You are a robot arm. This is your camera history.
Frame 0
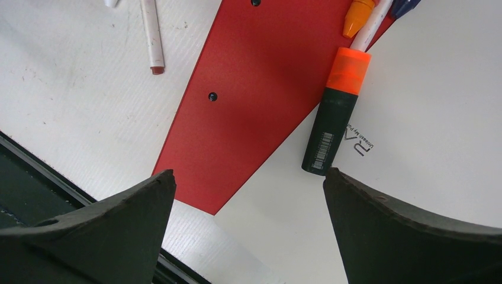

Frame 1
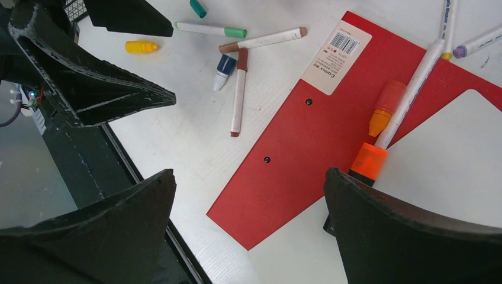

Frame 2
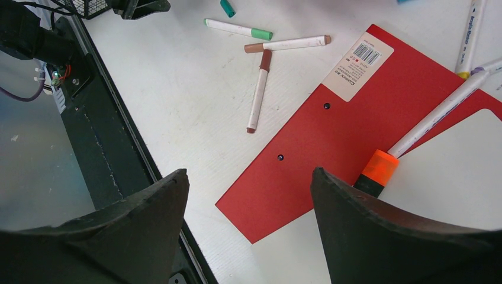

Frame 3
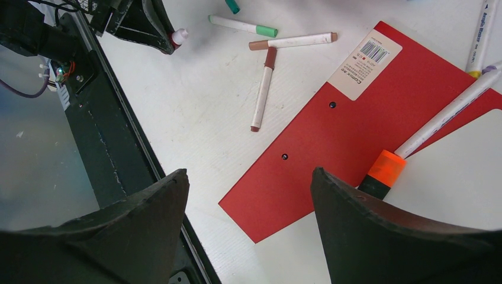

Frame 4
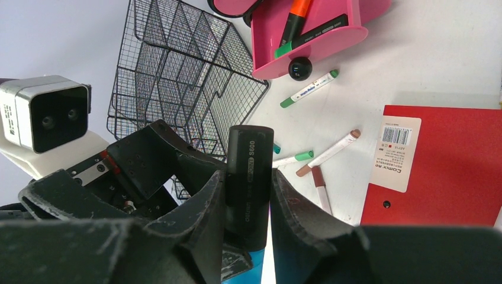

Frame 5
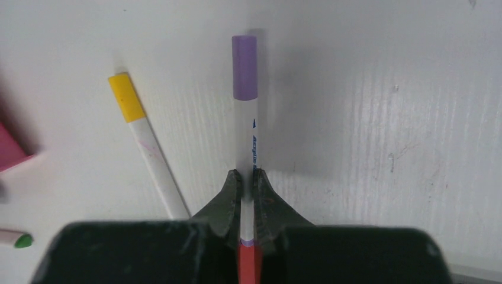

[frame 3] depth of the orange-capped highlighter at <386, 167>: 26.9 centimetres.
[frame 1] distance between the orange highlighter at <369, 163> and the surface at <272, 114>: 13.4 centimetres.
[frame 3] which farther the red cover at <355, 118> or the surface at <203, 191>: The surface at <203, 191>.
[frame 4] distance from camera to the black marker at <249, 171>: 13.4 centimetres.
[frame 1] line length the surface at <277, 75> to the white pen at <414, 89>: 15.8 centimetres.
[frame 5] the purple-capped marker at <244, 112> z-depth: 12.7 centimetres.
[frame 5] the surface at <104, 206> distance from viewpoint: 20.9 centimetres.
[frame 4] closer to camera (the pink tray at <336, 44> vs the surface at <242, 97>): The pink tray at <336, 44>.
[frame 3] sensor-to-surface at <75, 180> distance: 49.3 centimetres.
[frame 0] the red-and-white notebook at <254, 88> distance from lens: 22.3 centimetres.
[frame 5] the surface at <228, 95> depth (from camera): 15.2 centimetres.
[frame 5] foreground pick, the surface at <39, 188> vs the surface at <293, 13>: The surface at <293, 13>.
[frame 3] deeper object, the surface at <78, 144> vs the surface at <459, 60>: The surface at <78, 144>.
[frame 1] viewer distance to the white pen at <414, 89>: 25.6 centimetres.
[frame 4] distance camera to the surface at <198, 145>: 77.5 centimetres.
